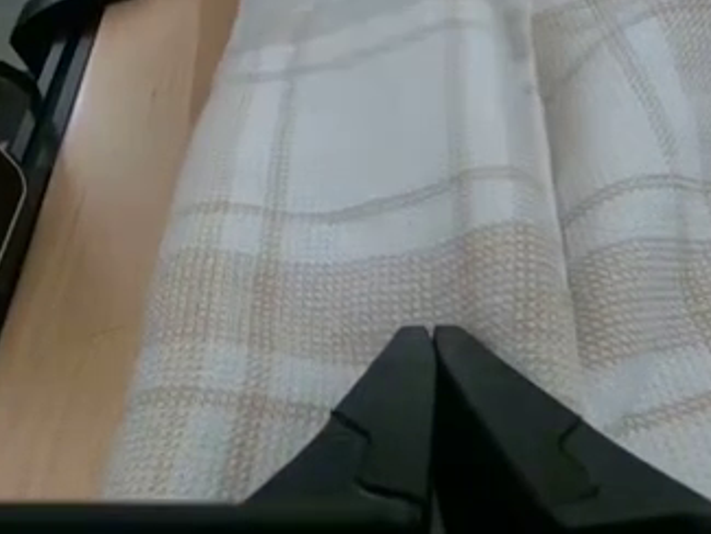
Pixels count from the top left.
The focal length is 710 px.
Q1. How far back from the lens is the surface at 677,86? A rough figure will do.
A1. The surface at 677,86 sits about 0.15 meters away.

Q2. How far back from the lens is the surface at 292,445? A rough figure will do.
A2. The surface at 292,445 sits about 0.12 meters away.

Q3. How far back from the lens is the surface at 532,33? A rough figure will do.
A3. The surface at 532,33 sits about 0.17 meters away.

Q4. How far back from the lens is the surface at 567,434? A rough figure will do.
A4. The surface at 567,434 sits about 0.07 meters away.

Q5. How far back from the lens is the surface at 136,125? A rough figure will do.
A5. The surface at 136,125 sits about 0.22 meters away.

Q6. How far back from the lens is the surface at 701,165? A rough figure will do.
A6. The surface at 701,165 sits about 0.14 meters away.

